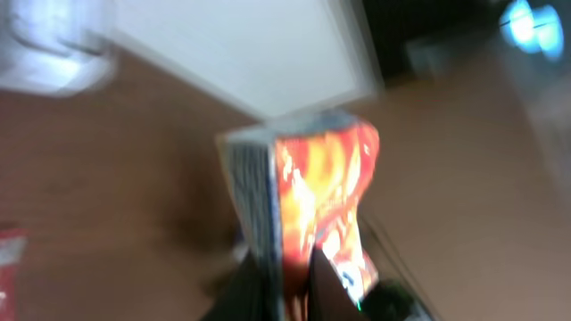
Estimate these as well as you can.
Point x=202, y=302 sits 0.52 metres from the camera.
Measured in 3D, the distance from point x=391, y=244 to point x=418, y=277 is 0.12 metres.
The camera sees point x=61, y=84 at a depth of 0.36 metres.
